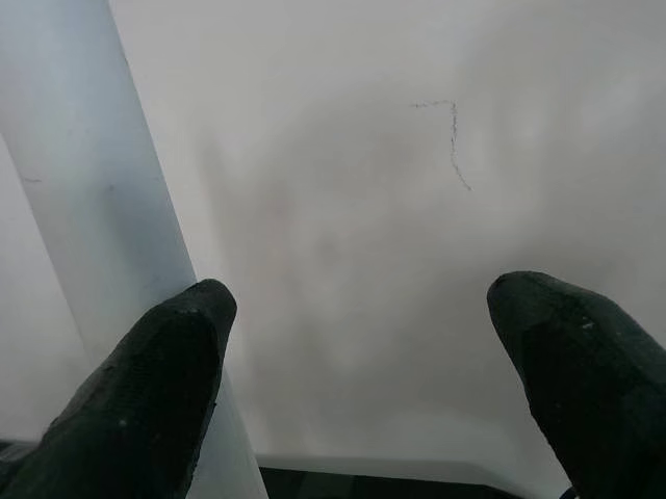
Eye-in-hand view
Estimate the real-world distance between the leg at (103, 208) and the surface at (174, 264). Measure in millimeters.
~19 mm
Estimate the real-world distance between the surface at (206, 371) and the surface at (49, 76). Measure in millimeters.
~64 mm
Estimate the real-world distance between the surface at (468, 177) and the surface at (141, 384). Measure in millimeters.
~157 mm
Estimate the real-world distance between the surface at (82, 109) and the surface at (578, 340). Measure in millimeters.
~100 mm
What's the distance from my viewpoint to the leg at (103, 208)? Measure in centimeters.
The depth is 8.6 cm.
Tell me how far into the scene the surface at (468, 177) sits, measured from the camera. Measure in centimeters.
The camera is 18.3 cm from the surface at (468, 177).
